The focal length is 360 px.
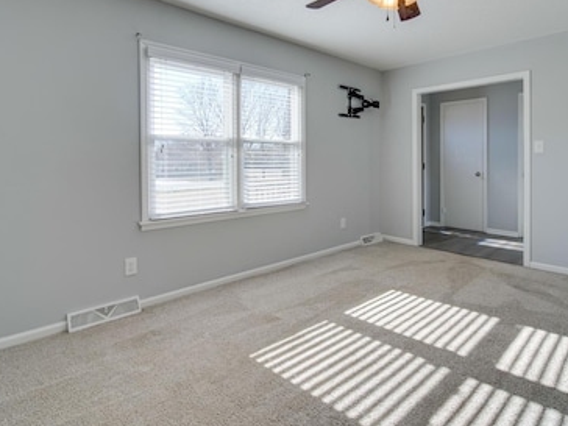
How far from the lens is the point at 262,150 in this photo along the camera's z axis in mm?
3612

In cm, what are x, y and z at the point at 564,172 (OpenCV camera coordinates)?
(282, -42, 341)

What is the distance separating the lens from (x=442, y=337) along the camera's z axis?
7.83 feet

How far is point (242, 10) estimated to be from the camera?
9.39 ft

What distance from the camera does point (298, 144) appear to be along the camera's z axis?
154 inches

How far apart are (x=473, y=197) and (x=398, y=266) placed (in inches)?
105

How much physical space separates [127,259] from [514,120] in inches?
213

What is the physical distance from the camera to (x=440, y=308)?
2.82 metres

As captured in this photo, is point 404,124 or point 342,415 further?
point 404,124

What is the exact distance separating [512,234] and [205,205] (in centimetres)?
464

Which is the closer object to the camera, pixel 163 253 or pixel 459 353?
pixel 459 353

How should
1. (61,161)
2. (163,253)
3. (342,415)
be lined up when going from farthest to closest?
(163,253) → (61,161) → (342,415)

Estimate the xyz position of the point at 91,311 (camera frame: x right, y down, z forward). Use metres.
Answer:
(-1.34, 0.66, 2.72)

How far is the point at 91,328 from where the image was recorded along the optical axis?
268 cm

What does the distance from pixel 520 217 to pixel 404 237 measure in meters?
1.88

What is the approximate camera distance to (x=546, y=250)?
3622 mm

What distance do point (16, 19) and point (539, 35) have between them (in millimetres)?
4482

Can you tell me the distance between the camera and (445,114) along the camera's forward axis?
577 centimetres

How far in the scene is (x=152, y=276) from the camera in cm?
301

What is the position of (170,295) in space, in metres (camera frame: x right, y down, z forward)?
(-0.91, 0.64, 3.12)

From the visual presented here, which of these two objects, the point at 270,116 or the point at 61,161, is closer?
the point at 61,161

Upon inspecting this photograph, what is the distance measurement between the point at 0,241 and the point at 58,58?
4.01ft

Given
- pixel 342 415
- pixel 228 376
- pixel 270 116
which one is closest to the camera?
pixel 342 415
